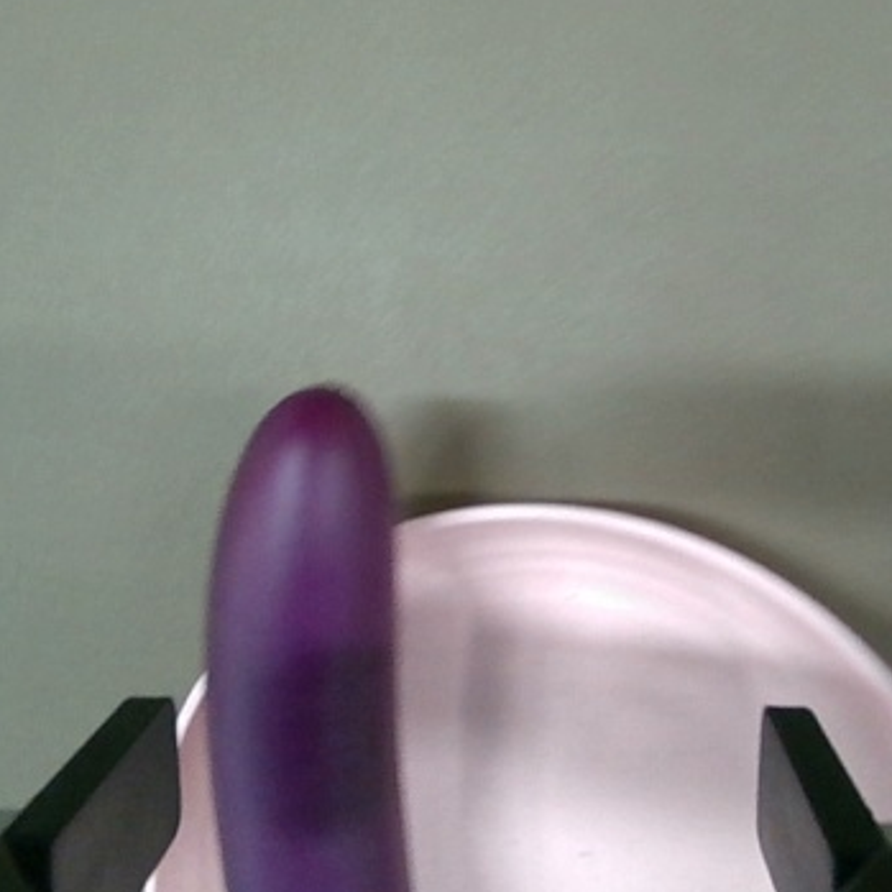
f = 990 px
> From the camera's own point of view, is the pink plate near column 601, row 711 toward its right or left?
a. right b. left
a. right
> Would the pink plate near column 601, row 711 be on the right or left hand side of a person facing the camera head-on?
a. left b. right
a. left
